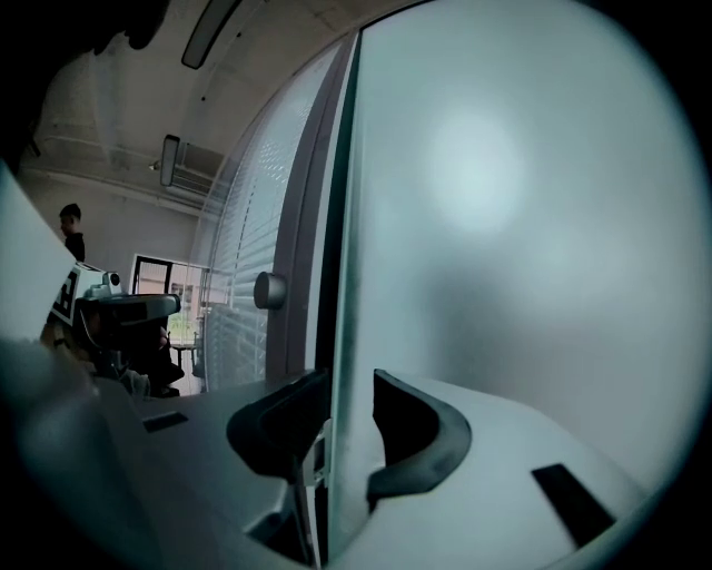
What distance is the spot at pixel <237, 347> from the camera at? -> 205 mm
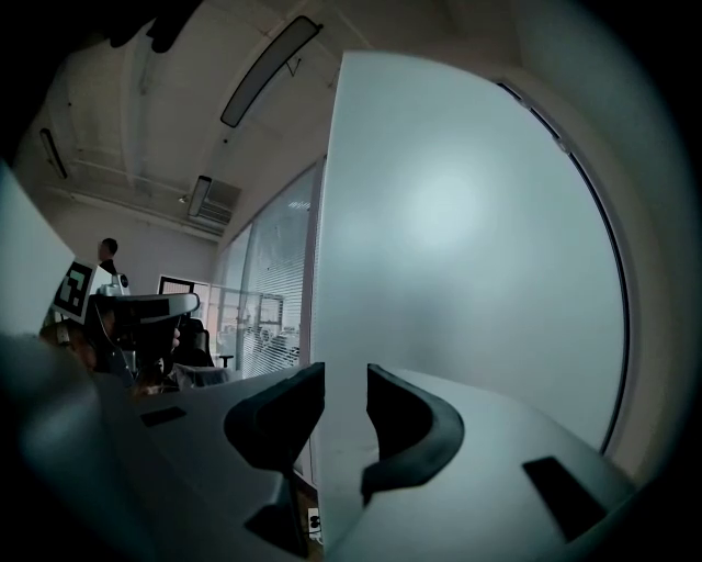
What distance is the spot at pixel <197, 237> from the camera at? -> 3006 mm
